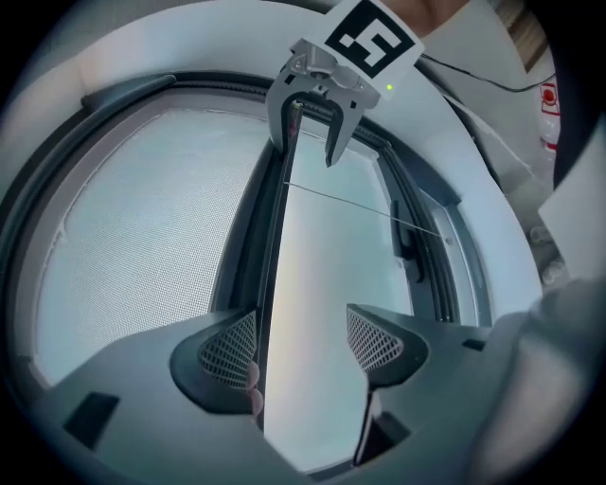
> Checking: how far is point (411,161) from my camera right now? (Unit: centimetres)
About 47.5 cm
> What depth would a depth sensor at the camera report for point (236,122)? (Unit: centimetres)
About 30.7 cm
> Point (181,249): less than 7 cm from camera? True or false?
False
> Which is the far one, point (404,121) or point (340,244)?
Point (404,121)
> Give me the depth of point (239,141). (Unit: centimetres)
About 27.4 cm
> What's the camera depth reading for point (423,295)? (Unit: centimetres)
About 21.1 cm
